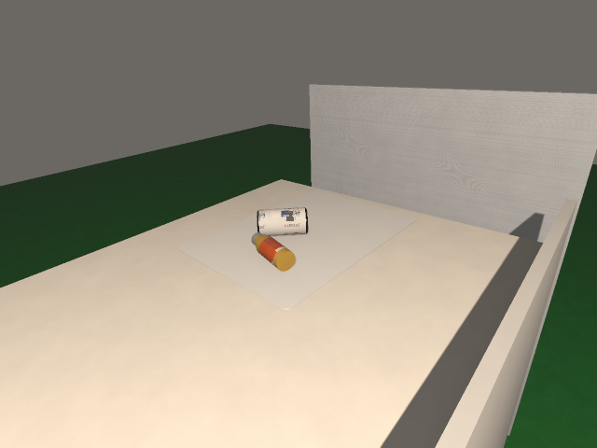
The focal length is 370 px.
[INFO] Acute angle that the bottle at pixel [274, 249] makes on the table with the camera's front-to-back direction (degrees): 33
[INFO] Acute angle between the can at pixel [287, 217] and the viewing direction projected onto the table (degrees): 88
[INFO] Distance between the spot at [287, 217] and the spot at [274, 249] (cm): 13.6
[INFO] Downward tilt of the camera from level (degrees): 25
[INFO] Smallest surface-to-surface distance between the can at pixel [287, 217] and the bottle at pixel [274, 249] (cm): 2.3
